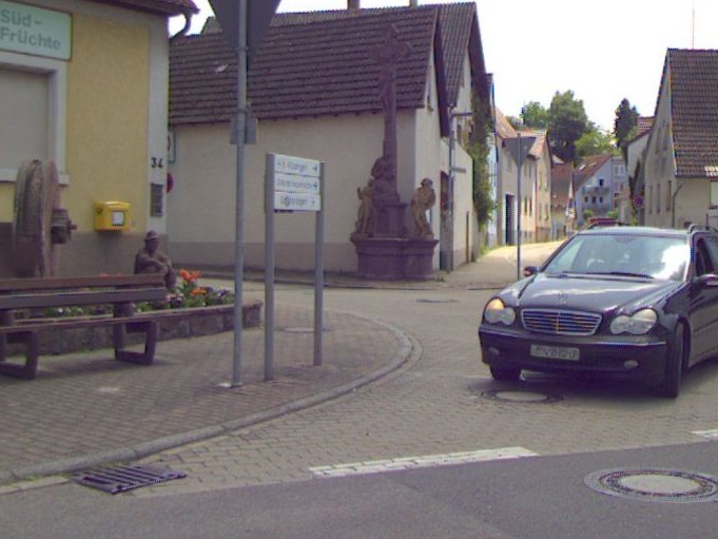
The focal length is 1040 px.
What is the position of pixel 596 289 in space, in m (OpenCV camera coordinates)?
(1.97, 0.16, 8.47)

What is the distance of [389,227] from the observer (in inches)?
957

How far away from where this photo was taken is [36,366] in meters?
8.87

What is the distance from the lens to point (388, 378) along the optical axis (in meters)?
8.88

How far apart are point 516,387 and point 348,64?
19408 millimetres

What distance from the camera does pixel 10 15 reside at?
15.6 m

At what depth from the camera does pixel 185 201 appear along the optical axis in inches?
1141

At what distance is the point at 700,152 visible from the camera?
142 ft

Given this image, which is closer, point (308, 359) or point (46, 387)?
point (46, 387)

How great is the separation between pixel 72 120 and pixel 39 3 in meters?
1.76

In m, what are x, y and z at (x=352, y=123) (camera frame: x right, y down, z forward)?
(-0.13, -3.51, 25.91)

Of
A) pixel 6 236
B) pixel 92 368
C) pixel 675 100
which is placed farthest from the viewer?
pixel 675 100

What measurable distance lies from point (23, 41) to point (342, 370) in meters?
9.40

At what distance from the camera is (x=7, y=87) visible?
15862 millimetres

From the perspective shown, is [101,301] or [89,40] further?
[89,40]

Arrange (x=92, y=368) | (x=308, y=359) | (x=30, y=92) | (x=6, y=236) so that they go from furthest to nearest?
(x=30, y=92) > (x=6, y=236) > (x=308, y=359) > (x=92, y=368)

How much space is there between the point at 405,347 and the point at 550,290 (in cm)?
253

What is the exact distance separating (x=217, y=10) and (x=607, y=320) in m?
4.06

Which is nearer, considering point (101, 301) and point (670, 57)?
point (101, 301)

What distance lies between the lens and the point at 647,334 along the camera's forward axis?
8325mm

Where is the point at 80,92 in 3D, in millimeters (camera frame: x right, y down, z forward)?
(-4358, -2686, 16599)

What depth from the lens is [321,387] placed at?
8212 mm

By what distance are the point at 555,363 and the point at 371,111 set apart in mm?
17717
